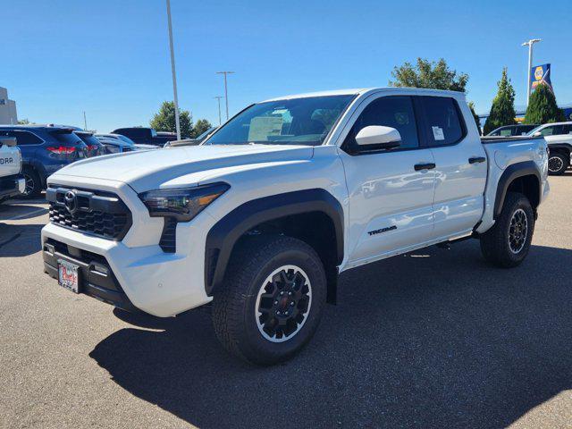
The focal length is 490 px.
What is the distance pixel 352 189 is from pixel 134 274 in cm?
167

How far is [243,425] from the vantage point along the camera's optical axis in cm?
265

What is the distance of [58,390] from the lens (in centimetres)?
303

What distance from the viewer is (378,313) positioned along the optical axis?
13.9 feet

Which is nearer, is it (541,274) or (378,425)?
(378,425)

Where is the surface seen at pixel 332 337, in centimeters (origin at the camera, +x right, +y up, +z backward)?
(35, -94, -375)

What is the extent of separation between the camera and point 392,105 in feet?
13.8

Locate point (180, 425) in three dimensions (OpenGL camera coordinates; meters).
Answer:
(-0.58, -1.15, -2.66)

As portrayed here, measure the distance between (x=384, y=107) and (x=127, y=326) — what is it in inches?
111

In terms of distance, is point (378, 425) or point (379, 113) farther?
point (379, 113)

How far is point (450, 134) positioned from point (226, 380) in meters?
3.08

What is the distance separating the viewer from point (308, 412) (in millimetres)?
2764

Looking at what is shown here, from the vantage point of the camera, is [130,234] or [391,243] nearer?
[130,234]

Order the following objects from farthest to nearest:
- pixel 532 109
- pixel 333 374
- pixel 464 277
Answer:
1. pixel 532 109
2. pixel 464 277
3. pixel 333 374

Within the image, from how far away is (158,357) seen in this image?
11.3ft

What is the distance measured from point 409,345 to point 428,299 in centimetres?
106

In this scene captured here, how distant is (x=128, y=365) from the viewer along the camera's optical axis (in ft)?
11.0

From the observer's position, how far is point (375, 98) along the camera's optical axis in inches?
158

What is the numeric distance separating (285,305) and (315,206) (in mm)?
698

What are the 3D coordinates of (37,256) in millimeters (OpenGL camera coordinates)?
(-3162, -539, -6207)

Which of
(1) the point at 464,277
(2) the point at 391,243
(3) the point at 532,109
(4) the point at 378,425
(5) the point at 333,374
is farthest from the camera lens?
(3) the point at 532,109

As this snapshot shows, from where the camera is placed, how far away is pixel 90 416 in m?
2.74

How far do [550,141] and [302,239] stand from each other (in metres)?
14.9
